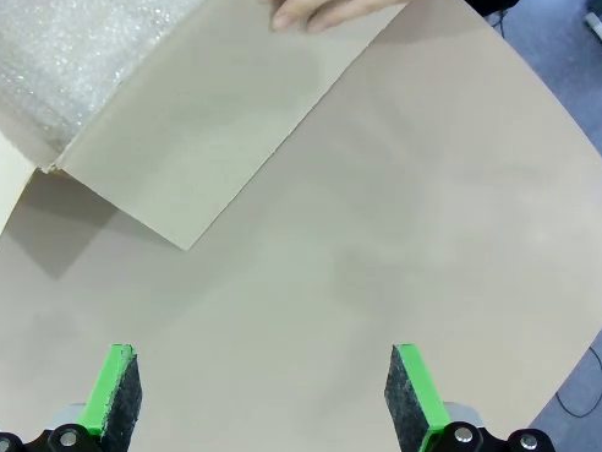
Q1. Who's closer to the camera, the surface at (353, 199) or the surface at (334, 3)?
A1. The surface at (334, 3) is in front.

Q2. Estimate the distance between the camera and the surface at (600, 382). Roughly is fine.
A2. Maybe 1054 millimetres.

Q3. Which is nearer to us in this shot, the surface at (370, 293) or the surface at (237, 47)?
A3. The surface at (237, 47) is closer to the camera.

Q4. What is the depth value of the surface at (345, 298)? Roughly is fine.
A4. Maybe 344 millimetres.

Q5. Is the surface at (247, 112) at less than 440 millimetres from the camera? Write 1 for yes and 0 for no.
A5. 1

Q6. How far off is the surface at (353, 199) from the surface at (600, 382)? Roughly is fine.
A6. About 1212 millimetres, straight-line.

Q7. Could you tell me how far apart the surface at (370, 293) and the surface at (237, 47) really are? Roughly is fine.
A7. Estimated: 209 millimetres.

